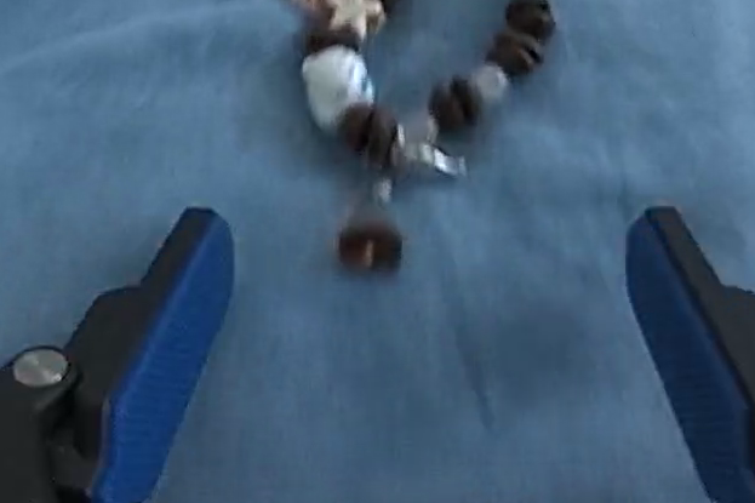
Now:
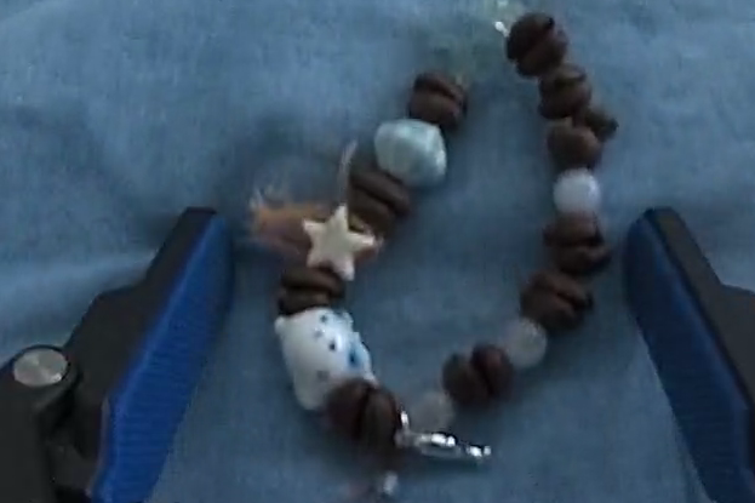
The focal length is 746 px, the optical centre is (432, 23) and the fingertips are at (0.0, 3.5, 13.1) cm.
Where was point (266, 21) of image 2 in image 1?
out of view
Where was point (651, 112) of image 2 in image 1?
out of view
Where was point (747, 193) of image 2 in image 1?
[665, 6]
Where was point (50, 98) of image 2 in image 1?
out of view
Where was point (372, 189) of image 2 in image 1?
out of view
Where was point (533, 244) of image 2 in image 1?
[498, 16]
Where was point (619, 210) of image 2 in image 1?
[564, 5]
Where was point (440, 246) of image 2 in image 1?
[428, 23]
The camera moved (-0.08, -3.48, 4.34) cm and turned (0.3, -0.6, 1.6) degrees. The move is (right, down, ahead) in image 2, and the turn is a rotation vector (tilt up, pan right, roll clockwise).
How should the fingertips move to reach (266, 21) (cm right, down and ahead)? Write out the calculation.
Same point in image 1: out of view, so can't triangulate
Depth: about 13.1 cm
Right of the camera = (x - centre x) * depth / focal length = (266 - 432) * 13.1 / 746 = -2.9 cm
Down from the camera = (y - centre y) * depth / focal length = (21 - 23) * 13.1 / 746 = 0.0 cm
From the fingertips = (right, down, depth) - fingertips = (-2.9, 0.0, 13.1) - (0.0, 3.5, 13.1) = (-2.9, -3.5, 0.0) cm
Would the fingertips close on that exact spot? no
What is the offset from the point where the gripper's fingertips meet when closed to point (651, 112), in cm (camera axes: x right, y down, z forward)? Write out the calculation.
Same point in image 1: out of view, so can't triangulate
Depth: about 13.1 cm
Right of the camera: about 4.0 cm
Down from the camera: about 1.6 cm
From the fingertips = (right, down, depth) - fingertips = (4.0, 1.6, 13.1) - (0.0, 3.5, 13.1) = (4.0, -1.9, 0.0) cm
Would the fingertips close on that exact spot? no
